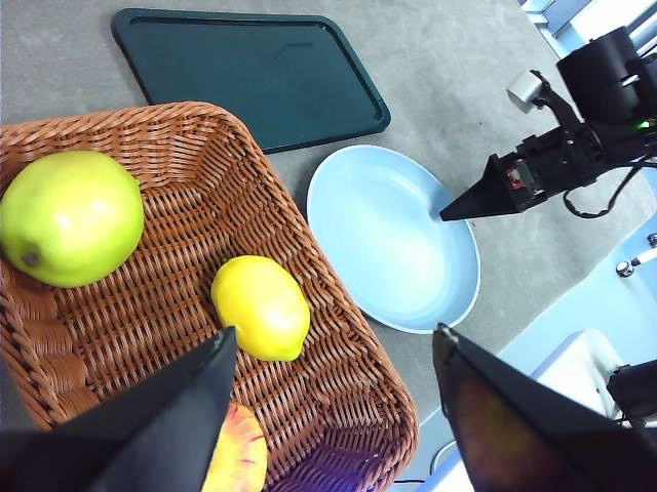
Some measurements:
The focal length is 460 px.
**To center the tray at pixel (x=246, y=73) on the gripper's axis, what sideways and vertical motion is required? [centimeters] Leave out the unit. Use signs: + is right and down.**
[-8.9, -7.1]

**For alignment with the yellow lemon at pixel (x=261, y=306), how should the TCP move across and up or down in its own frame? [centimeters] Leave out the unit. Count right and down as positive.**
[-4.8, 6.8]

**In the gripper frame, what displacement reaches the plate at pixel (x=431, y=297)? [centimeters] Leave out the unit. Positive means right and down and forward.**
[9.5, 13.9, 30.3]

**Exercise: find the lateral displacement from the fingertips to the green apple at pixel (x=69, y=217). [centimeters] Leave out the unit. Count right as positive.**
-14.1

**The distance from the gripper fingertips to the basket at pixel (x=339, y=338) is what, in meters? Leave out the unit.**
0.207

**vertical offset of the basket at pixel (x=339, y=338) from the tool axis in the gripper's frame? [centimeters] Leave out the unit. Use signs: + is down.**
10.8

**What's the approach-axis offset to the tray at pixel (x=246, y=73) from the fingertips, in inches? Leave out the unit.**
15.1

